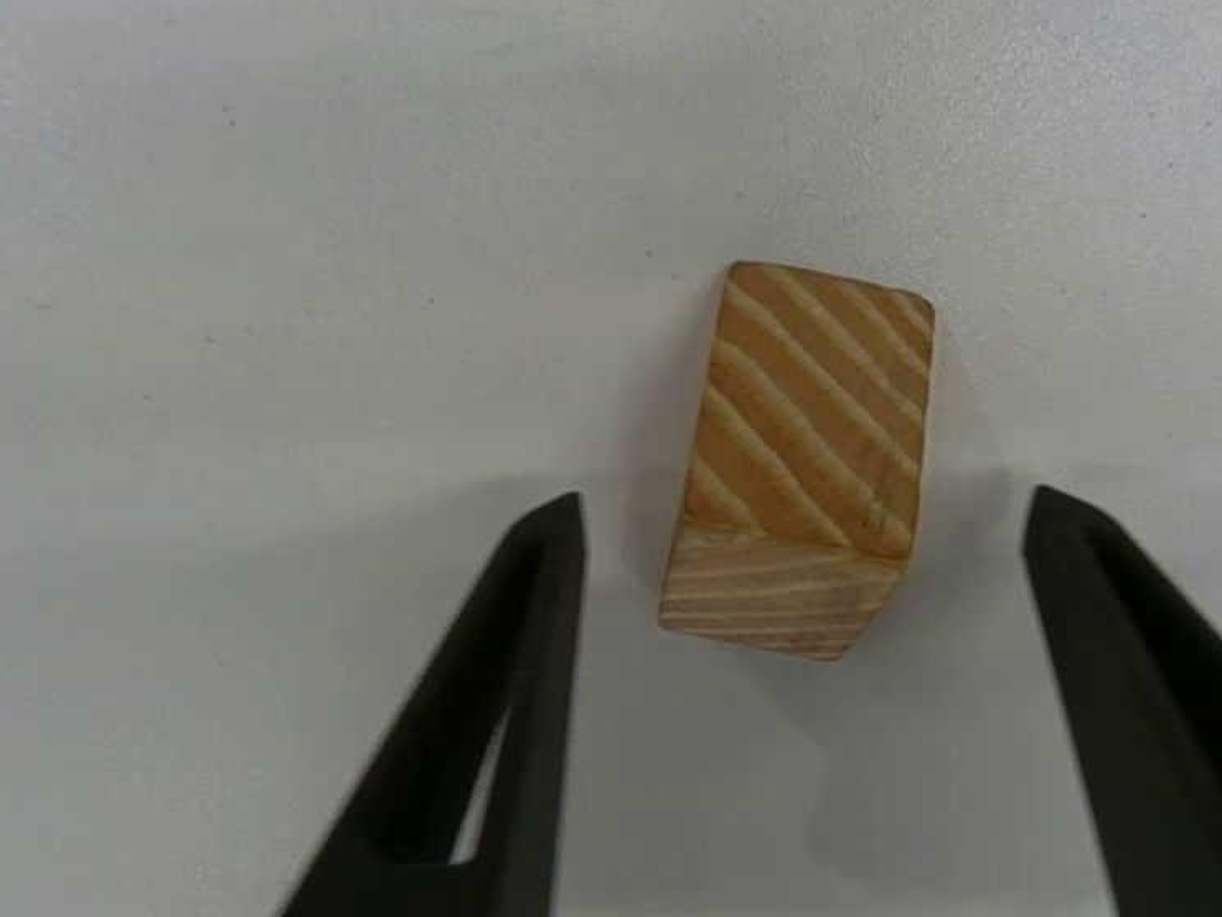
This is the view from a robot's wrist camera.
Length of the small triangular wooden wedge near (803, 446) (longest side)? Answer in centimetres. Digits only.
5

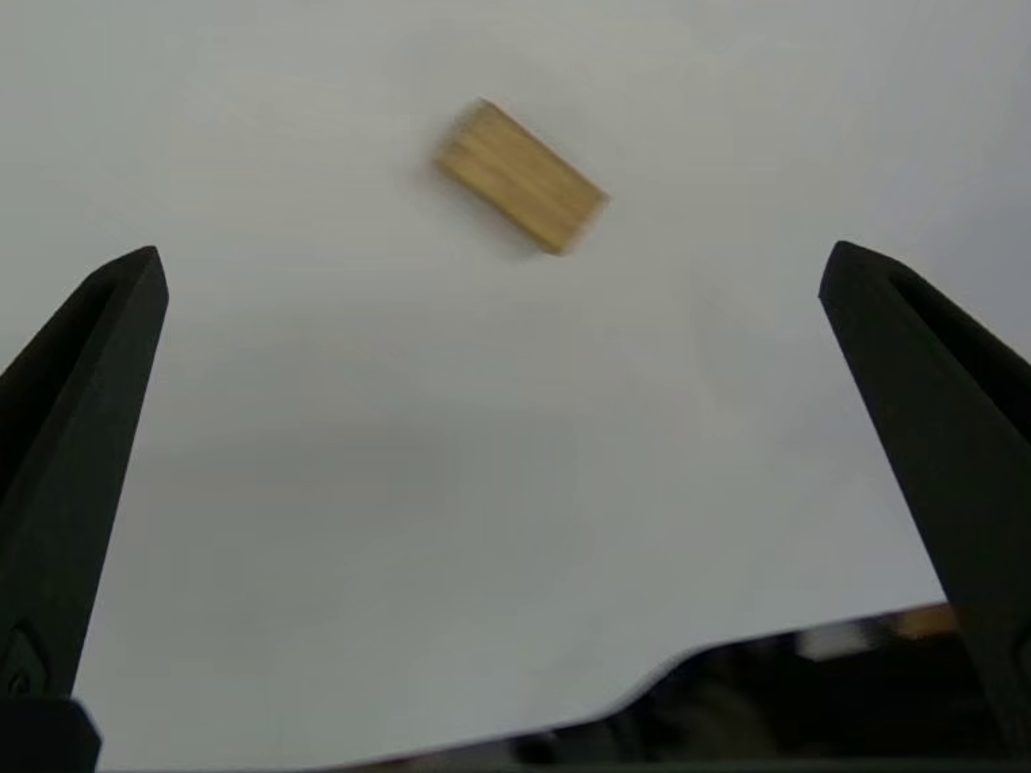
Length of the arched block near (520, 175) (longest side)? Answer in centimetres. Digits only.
6

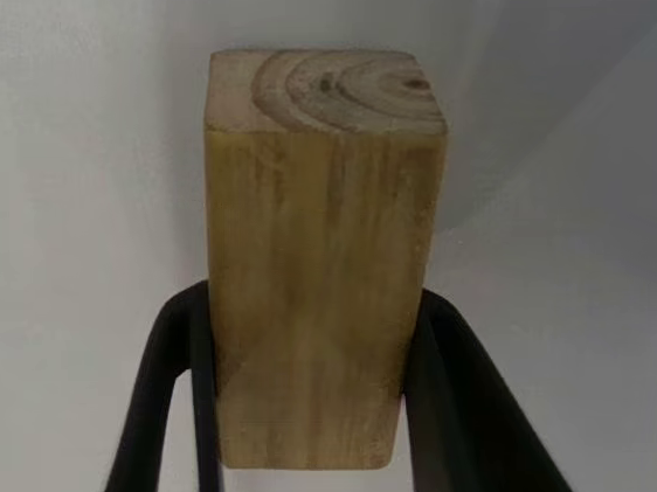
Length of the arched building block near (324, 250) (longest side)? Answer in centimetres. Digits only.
6

